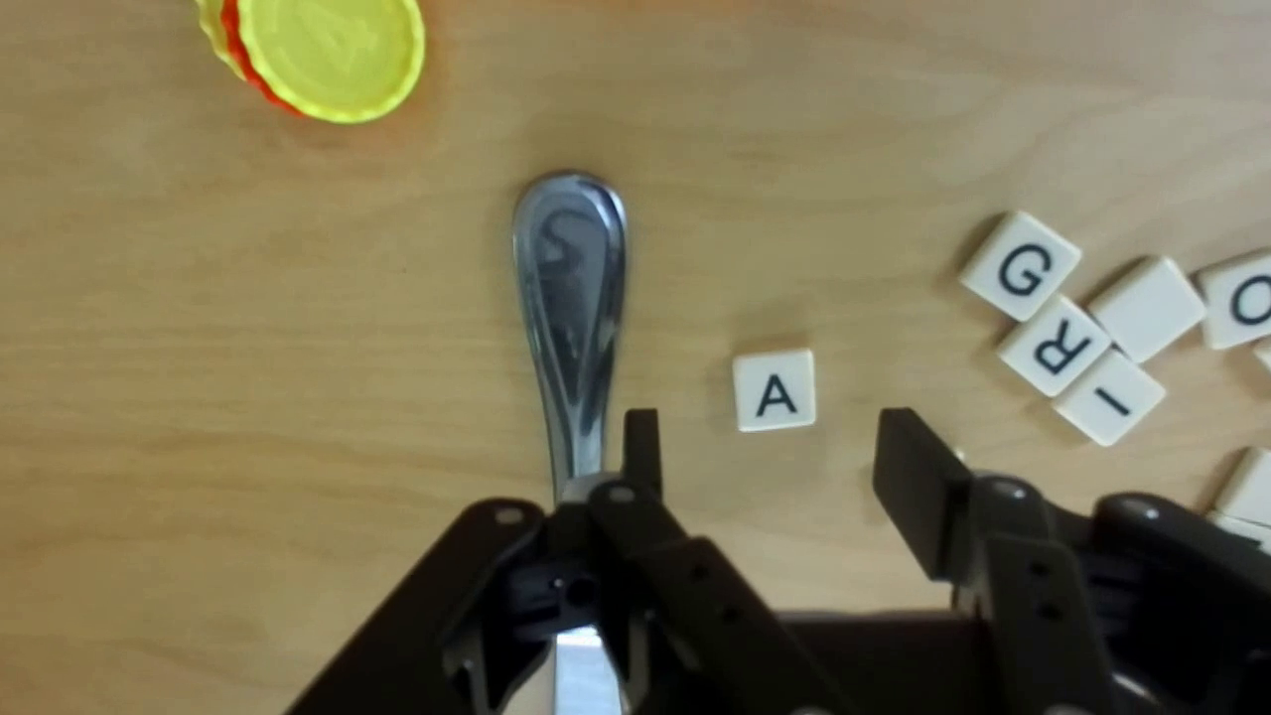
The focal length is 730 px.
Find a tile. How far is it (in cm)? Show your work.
Pixel: (1021, 264)
Edge pixels: (986, 240), (1055, 292)
Apparent size = sqrt((1055 - 986)**2 + (292 - 240)**2) = 86 px
Actual size ~ 2.0 cm
Distance = focal length * actual size / apparent size = 730 * 2.0 / 86 = 17.0 cm
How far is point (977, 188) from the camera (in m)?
0.15
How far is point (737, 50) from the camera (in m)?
0.15
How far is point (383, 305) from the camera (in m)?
0.17
